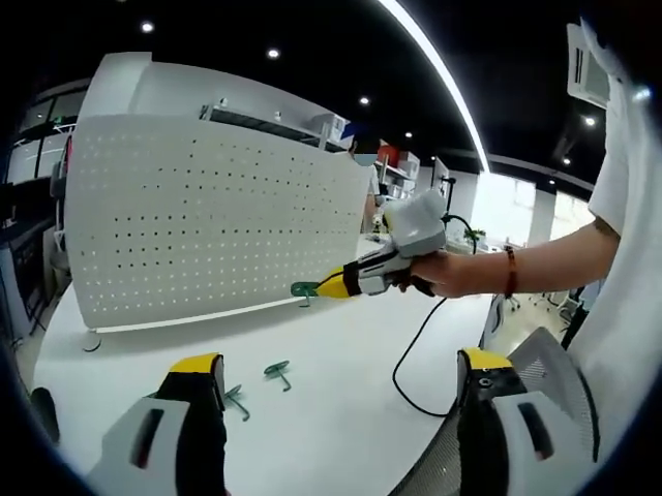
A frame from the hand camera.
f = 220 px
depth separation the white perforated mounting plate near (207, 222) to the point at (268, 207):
80 millimeters
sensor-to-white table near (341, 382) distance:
296 millimeters
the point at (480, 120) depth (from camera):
2639 millimeters
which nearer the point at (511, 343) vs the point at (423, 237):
the point at (423, 237)
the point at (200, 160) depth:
287 millimeters
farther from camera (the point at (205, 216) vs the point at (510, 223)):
the point at (510, 223)
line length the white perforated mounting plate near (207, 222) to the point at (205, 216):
12 millimeters
